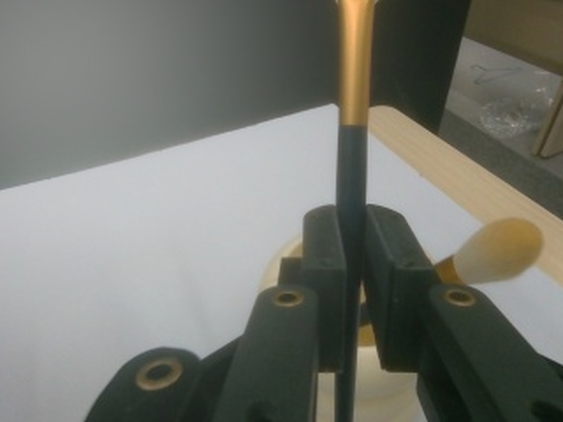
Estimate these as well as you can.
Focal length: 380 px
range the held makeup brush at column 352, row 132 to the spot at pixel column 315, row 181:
33.8 cm
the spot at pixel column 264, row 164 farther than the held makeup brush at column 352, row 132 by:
36.9 cm
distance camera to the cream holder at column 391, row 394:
18.3 cm
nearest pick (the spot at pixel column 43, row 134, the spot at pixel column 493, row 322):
the spot at pixel column 493, row 322
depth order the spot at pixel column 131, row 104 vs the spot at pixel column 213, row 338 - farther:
the spot at pixel column 131, row 104
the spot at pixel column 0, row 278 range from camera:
35.1 cm
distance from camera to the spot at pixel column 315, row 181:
42.5 cm
